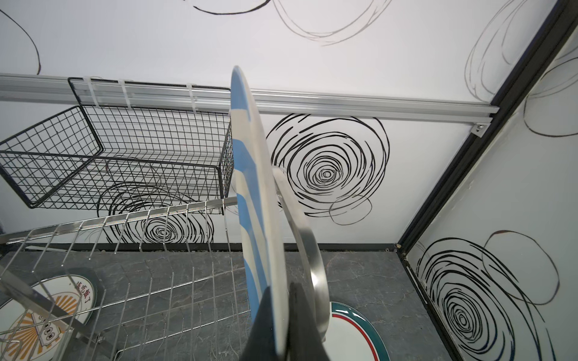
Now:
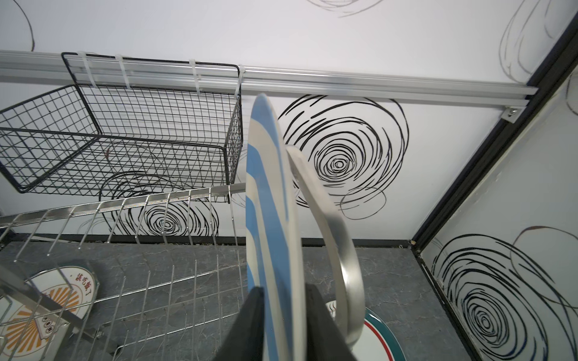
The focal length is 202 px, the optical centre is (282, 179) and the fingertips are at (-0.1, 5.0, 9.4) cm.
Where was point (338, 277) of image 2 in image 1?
[307, 281]
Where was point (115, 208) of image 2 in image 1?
[119, 221]
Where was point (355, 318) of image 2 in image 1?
[322, 312]
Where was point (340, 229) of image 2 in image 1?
[311, 241]
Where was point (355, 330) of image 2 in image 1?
[323, 322]
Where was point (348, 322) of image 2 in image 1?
[314, 316]
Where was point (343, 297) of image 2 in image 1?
[311, 296]
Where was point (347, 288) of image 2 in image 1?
[313, 289]
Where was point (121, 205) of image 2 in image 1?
[125, 219]
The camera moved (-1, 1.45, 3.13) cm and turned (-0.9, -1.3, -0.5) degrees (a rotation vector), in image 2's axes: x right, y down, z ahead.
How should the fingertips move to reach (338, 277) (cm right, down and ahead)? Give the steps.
In image 1: (307, 281)
Lens distortion: small
Corrected for the turn = (307, 281) rotated by (0.9, 1.3, 0.5) degrees = (311, 278)
Parallax in x = 311 - 338 = -27 px
Pixels from centre = 311 - 282 = 29 px
Depth = (focal length * move right - pixels from centre * move ahead) / parallax = (202 * (-1) - 29 * 3.13) / (-27) = (-202 - 90.77) / (-27) = -292.77 / (-27) = 10.8 cm
Right of the camera ~ 3.0 cm
Down from the camera ~ 5.0 cm
From the fingertips = (right, down, depth) - fingertips = (3.0, 5.0, 10.8) - (-0.1, 5.0, 9.4) = (3.1, 0.0, 1.4) cm
Would closing now pinch that exact spot? maybe
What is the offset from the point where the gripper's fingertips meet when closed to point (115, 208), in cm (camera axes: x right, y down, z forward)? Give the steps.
In image 1: (119, 221)
Lens distortion: small
Corrected for the turn = (119, 221) rotated by (0.9, 1.3, 0.5) degrees = (127, 216)
Parallax in x = 127 - 115 = 12 px
Pixels from centre = 127 - 282 = -155 px
Depth = (focal length * move right - pixels from centre * move ahead) / parallax = (202 * (-1) - (-155) * 3.13) / 12 = (-202 - (-485.15)) / 12 = 283.15 / 12 = 23.6 cm
Right of the camera ~ -19.6 cm
Down from the camera ~ 3.1 cm
From the fingertips = (right, down, depth) - fingertips = (-19.6, 3.1, 23.6) - (-0.1, 5.0, 9.4) = (-19.5, -1.9, 14.2) cm
Would closing now pinch that exact spot? no
